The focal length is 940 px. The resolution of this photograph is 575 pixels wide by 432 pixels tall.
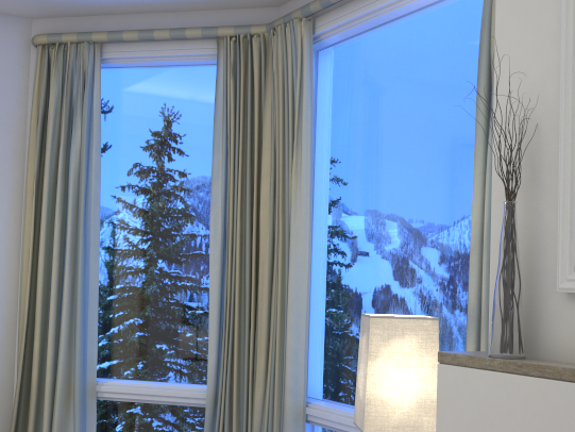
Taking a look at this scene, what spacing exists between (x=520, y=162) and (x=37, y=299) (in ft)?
9.05

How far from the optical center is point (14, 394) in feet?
14.2

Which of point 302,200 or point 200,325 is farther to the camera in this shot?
point 200,325

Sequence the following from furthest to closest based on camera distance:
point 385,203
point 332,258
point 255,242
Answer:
point 255,242 → point 332,258 → point 385,203

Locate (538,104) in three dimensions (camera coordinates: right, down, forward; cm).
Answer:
(56, -25, 213)

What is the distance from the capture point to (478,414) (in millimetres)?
2080

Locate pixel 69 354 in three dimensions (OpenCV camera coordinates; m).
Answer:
(-0.98, 0.63, 4.23)

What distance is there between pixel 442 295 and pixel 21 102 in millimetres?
2332

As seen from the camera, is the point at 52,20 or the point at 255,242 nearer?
the point at 255,242

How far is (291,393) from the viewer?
372 cm

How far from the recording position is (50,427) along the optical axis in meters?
4.18

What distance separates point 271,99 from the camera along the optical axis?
4.04 metres

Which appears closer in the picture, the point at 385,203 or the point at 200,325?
the point at 385,203

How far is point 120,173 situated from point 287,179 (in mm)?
919

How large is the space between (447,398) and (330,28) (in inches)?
76.9

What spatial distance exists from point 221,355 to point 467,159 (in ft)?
5.01

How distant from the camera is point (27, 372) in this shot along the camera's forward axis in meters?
4.32

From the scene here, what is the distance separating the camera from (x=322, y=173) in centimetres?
388

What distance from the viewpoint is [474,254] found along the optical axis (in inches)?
108

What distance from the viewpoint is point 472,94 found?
307 centimetres

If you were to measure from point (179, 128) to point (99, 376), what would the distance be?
1.20 meters

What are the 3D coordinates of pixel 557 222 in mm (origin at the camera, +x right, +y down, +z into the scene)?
(586, 15, 2049)

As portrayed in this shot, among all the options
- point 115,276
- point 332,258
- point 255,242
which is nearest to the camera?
point 332,258
